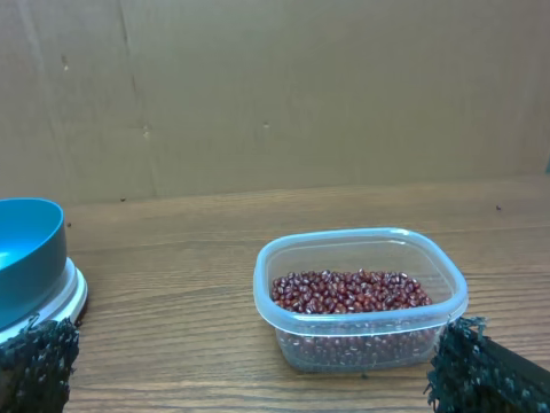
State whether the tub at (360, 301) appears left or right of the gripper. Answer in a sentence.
With the gripper as reference, the tub at (360, 301) sits to the right.
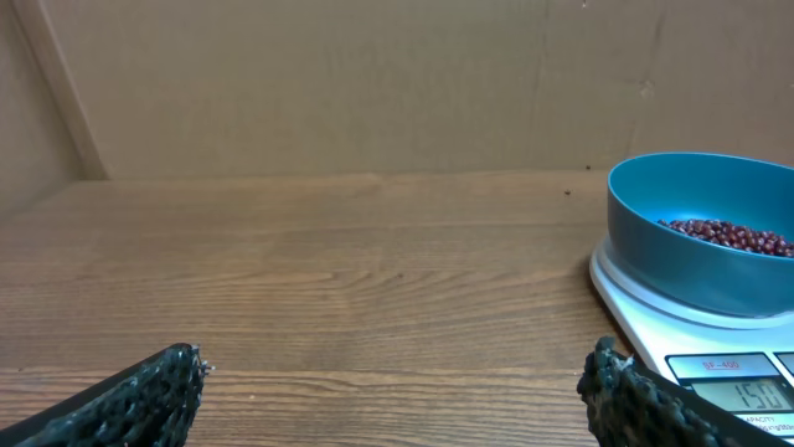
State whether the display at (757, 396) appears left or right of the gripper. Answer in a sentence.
With the gripper as reference, the display at (757, 396) sits to the right.
